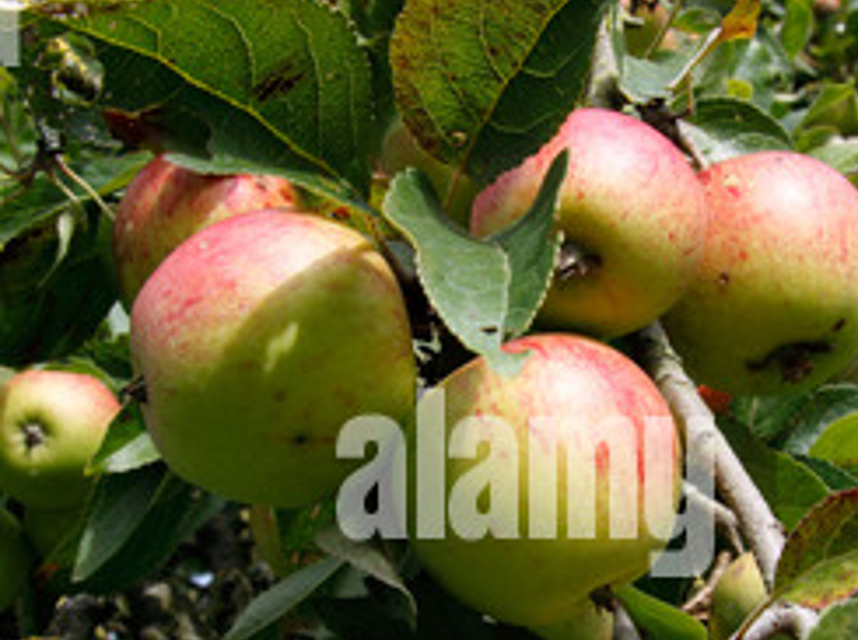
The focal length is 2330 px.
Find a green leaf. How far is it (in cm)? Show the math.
Location: (239, 78)
Edges: (43, 5), (369, 127)
Span in pixels = √((369 - 43)² + (127 - 5)²) = 348 px
Physical span ≈ 8.9 cm
Distance from the camera = focal length · physical span / span in pixels = 2330 · 8.9 / 348 = 59.6 cm
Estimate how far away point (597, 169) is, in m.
0.594
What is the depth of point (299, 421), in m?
0.568
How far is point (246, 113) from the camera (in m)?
0.603
